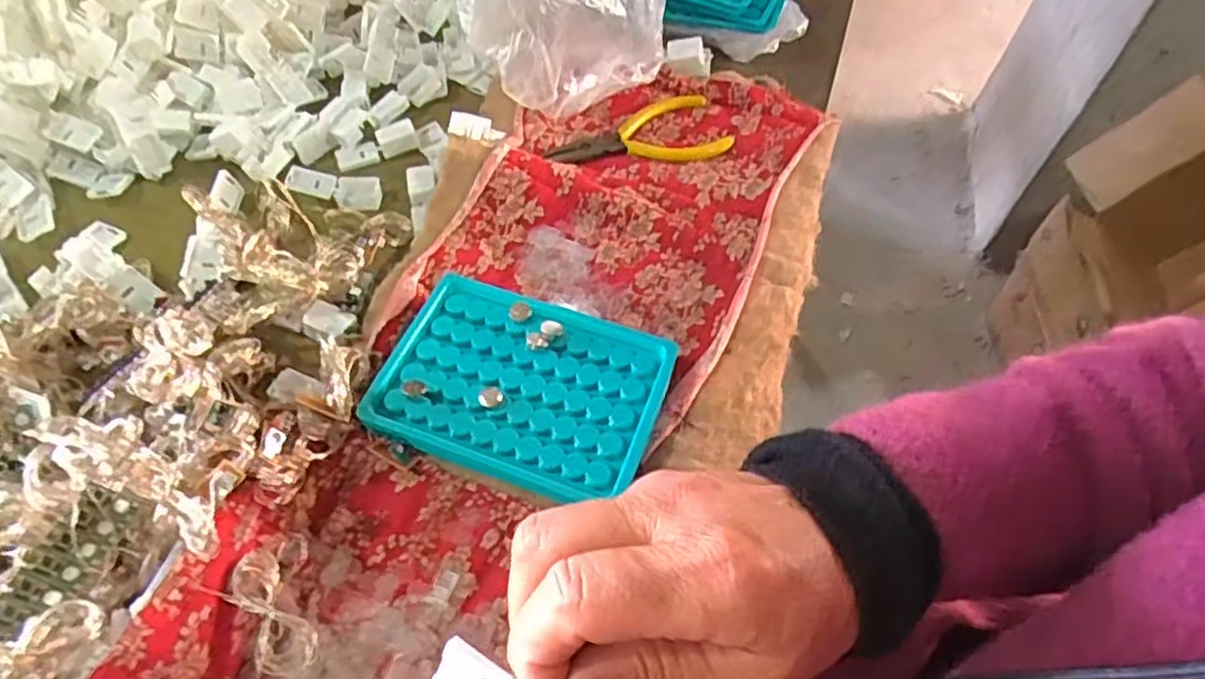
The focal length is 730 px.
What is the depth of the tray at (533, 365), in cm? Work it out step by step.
Edge pixels: (393, 346), (651, 437)
True size across the line of sight: about 13.6 cm
Size in pixels = sqrt((651 - 393)^2 + (437 - 346)^2) = 274 px
Depth = focal length * true size / size in pixels = 730 * 13.6 / 274 = 36.2 cm
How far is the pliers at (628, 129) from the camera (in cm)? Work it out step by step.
Edge pixels: (548, 151), (727, 151)
True size across the line of sight: about 12.0 cm
Size in pixels = 727 - 548 = 179 px
Depth = focal length * true size / size in pixels = 730 * 12.0 / 179 = 48.9 cm
